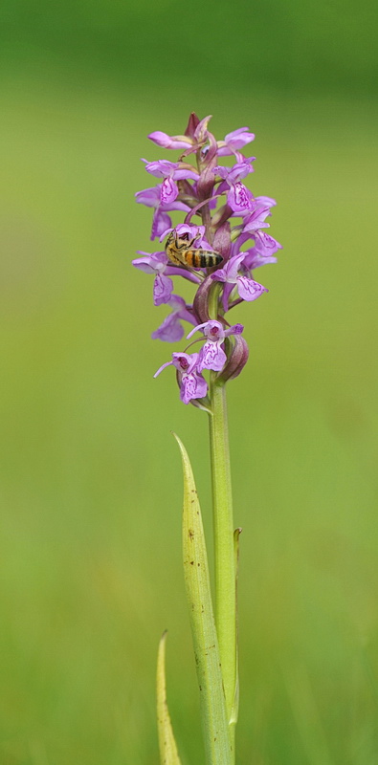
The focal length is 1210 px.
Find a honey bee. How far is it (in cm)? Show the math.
Location: (189, 252)
Endpoints: (166, 244), (217, 264)
Apparent size = √((217 − 166)² + (264 − 244)²) = 55 px
Physical size ≈ 1.2 cm
Depth = focal length × physical size ÷ apparent size = 1210 × 1.2 ÷ 55 = 26.4 cm
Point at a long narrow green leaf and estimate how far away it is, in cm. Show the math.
Location: (237, 631)
Endpoints: (235, 723), (237, 528)
Apparent size = √((237 − 235)² + (723 − 528)²) = 195 px
Physical size ≈ 4.4 cm
Depth = focal length × physical size ÷ apparent size = 1210 × 4.4 ÷ 195 = 27.3 cm
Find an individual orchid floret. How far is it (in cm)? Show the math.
Location: (184, 140)
Endpoints: (154, 142), (207, 129)
Apparent size = √((207 − 154)² + (142 − 129)²) = 55 px
Physical size ≈ 1.3 cm
Depth = focal length × physical size ÷ apparent size = 1210 × 1.3 ÷ 55 = 28.6 cm
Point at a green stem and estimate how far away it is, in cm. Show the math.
Location: (224, 537)
Endpoints: (216, 285), (232, 748)
Apparent size = √((232 − 216)² + (748 − 285)²) = 463 px
Physical size ≈ 10.4 cm
Depth = focal length × physical size ÷ apparent size = 1210 × 10.4 ÷ 463 = 27.2 cm
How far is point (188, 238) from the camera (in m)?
0.272
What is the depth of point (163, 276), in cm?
28.8
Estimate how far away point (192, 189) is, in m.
0.277
